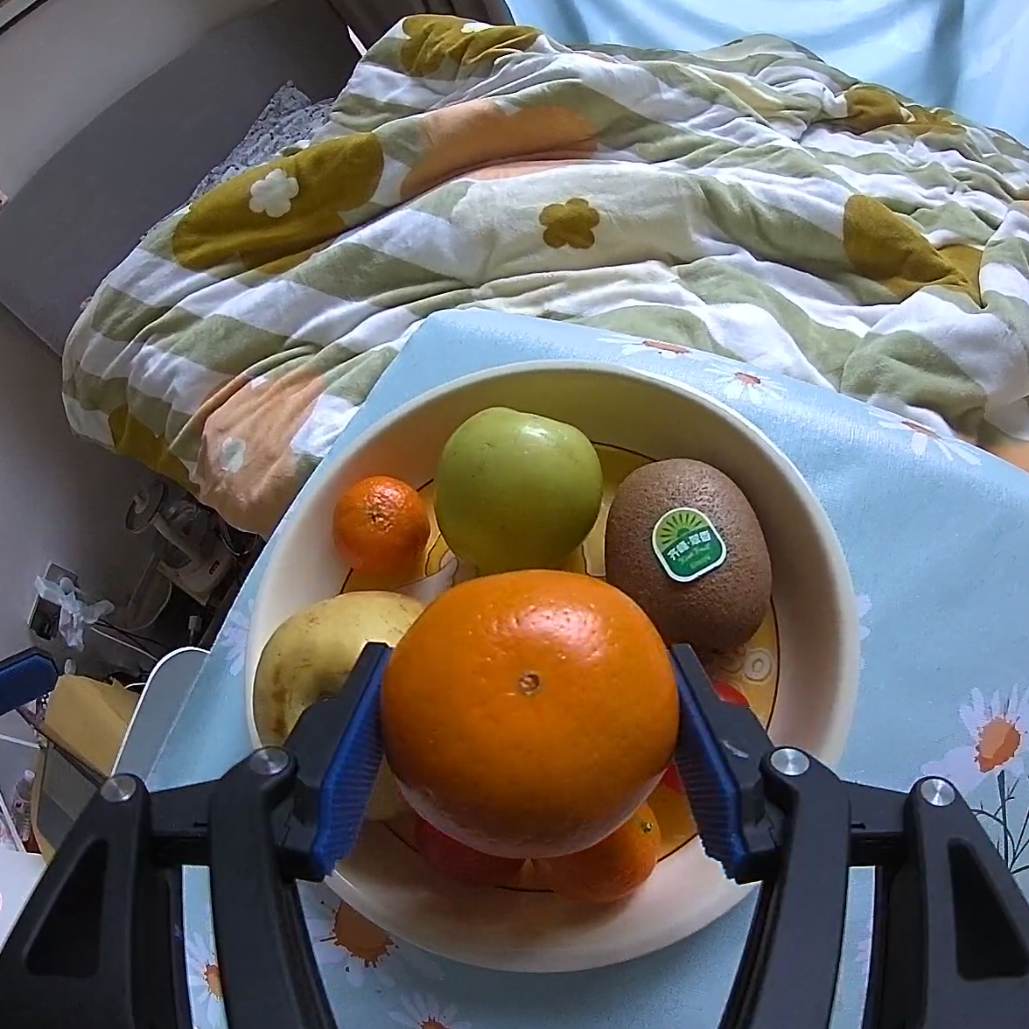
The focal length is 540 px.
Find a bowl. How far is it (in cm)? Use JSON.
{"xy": [636, 418], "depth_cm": 18.2}
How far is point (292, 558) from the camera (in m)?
0.190
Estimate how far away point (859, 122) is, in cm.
54.9
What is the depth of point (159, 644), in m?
1.126
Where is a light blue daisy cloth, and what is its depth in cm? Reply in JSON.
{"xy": [971, 604], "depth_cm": 14.6}
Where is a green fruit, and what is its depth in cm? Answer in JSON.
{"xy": [520, 481], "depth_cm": 15.5}
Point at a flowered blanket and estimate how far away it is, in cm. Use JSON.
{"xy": [738, 201], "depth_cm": 46.4}
